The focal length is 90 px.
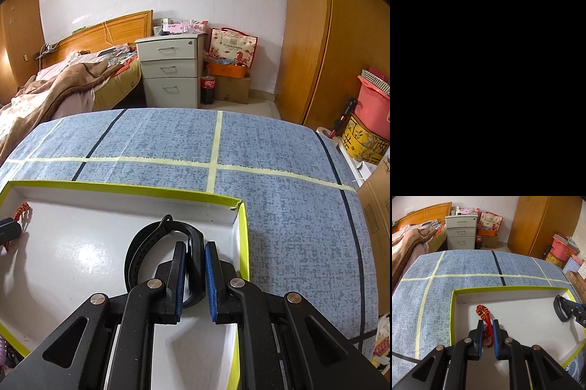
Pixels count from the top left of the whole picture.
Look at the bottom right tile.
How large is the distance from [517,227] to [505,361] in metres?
1.513

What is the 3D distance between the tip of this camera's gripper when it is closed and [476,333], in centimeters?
4.7

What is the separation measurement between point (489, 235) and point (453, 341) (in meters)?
1.499

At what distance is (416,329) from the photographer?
0.100m

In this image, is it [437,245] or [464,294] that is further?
[437,245]

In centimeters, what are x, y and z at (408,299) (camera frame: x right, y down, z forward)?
(-15.7, 0.9, 12.9)

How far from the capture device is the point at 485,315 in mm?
131

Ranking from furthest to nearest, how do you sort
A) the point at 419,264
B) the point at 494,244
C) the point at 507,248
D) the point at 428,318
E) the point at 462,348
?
1. the point at 507,248
2. the point at 494,244
3. the point at 419,264
4. the point at 428,318
5. the point at 462,348

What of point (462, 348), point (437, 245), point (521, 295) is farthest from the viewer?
point (437, 245)

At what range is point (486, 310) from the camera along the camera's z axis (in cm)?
13.5

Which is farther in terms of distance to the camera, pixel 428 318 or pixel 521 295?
pixel 521 295

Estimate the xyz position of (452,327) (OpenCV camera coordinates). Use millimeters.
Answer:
(-41, 38, 92)

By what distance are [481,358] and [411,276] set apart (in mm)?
237

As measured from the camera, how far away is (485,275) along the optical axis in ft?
0.648

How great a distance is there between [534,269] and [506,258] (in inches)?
3.72

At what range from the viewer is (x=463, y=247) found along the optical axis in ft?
3.697

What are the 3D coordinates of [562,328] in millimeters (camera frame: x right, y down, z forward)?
(162, 73, 140)

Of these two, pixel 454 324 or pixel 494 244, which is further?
pixel 494 244

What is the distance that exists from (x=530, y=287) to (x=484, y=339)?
0.384ft

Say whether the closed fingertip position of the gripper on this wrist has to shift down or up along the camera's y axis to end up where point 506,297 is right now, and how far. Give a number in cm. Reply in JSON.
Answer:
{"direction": "up", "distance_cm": 3.5}

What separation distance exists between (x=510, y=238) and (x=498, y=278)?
62.03 inches

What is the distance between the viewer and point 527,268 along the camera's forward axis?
0.247 m

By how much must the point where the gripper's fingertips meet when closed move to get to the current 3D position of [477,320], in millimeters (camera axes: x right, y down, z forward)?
(-15, -3, 4)

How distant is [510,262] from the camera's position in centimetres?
24.9

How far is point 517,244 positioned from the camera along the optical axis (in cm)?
116.3

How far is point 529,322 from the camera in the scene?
0.461 ft

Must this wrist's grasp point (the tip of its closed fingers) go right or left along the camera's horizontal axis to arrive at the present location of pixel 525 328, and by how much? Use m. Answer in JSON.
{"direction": "right", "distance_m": 0.061}
